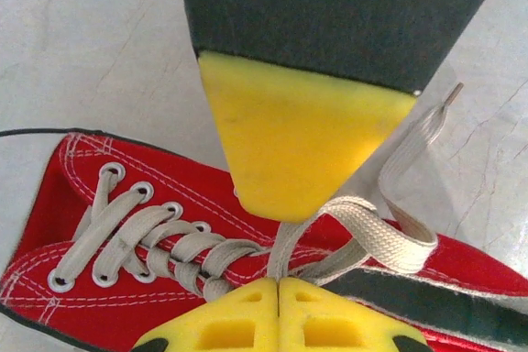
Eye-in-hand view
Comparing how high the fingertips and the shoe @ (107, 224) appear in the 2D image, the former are lower.
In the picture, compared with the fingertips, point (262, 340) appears lower.
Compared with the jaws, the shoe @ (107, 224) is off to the left.
